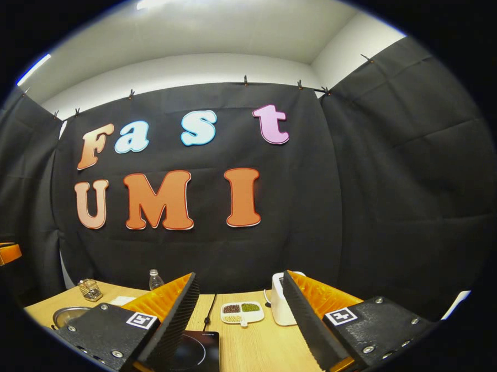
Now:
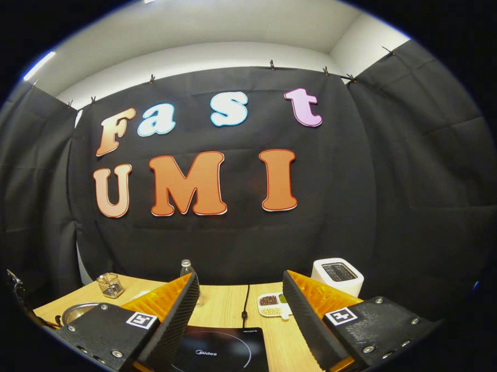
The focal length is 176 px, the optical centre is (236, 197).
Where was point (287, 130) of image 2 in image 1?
[253, 148]
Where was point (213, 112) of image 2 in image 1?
[184, 131]
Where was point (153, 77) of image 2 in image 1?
[132, 93]
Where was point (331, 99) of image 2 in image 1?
[301, 114]
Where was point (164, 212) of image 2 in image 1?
[137, 226]
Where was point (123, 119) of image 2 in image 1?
[102, 135]
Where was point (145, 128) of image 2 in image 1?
[121, 145]
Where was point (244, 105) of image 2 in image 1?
[213, 124]
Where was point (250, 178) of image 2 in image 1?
[215, 196]
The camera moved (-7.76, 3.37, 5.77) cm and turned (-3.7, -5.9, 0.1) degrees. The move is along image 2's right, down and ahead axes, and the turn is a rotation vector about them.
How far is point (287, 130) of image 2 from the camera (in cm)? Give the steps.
In image 1: (253, 148)
Lens distortion: too large to triangulate
Depth ~ 78.8 cm
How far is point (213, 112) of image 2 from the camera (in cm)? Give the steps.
In image 1: (184, 131)
Lens distortion: too large to triangulate
Depth ~ 80.2 cm
